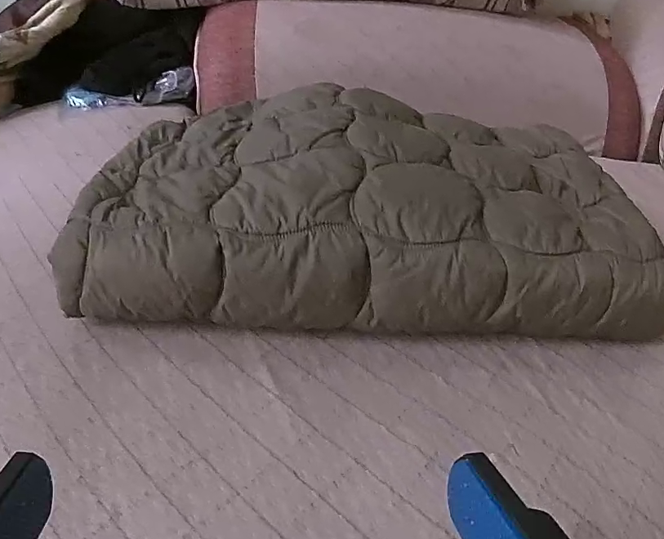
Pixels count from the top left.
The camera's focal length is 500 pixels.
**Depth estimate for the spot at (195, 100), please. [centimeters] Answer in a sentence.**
The depth of the spot at (195, 100) is 82.8 cm.

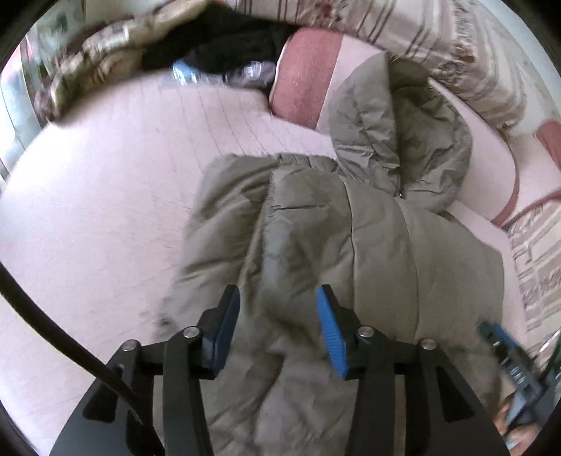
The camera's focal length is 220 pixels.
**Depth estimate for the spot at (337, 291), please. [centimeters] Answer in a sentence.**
The depth of the spot at (337, 291) is 14.6 cm.

